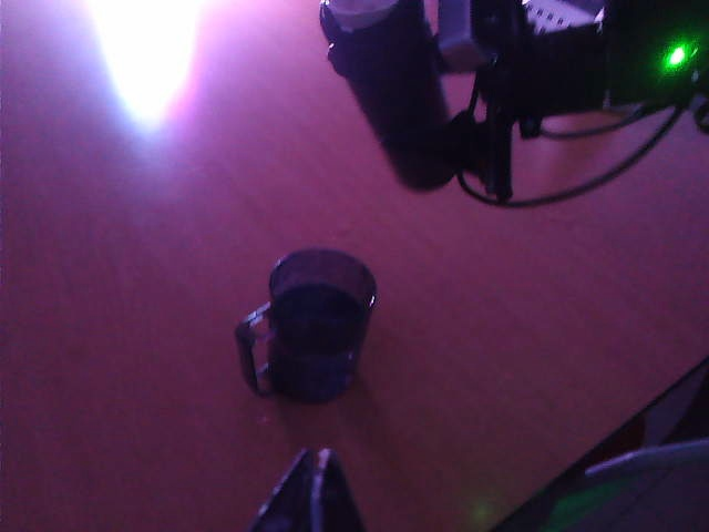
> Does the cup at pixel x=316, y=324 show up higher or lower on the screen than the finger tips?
Higher.
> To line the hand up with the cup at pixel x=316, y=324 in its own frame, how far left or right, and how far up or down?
Left 25 millimeters, down 120 millimeters.
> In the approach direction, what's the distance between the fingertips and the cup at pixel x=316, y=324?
215 millimeters.
